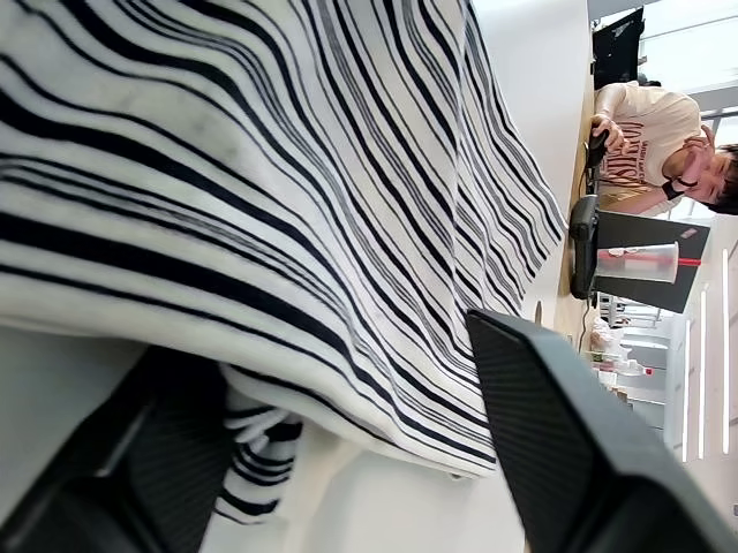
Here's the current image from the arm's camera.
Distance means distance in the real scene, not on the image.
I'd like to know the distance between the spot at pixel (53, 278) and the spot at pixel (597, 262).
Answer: 787 mm
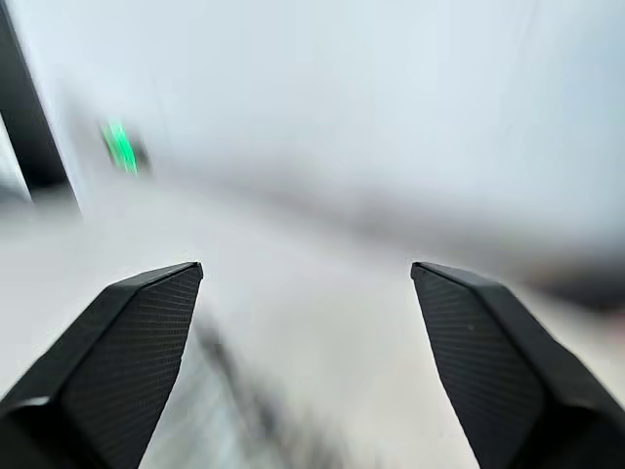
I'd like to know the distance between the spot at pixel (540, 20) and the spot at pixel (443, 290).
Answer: 443 mm
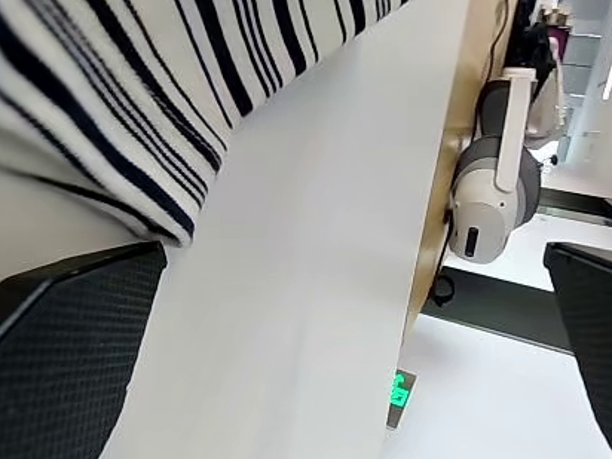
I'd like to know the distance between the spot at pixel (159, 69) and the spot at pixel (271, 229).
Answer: 72 mm
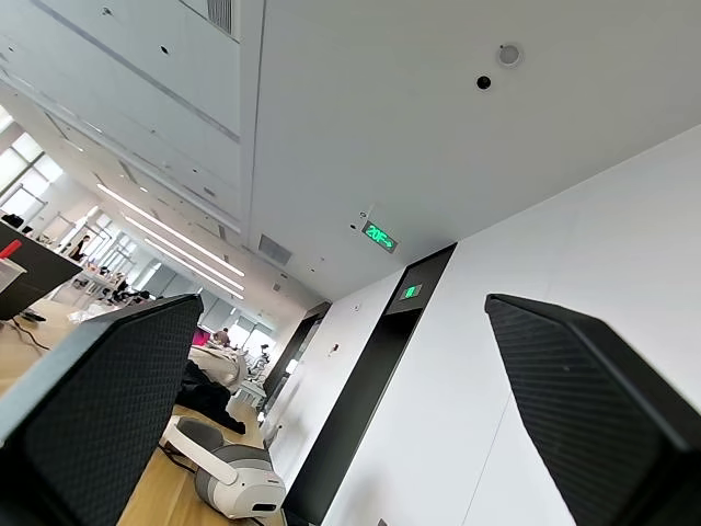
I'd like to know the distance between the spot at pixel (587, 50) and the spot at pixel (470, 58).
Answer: 436 mm
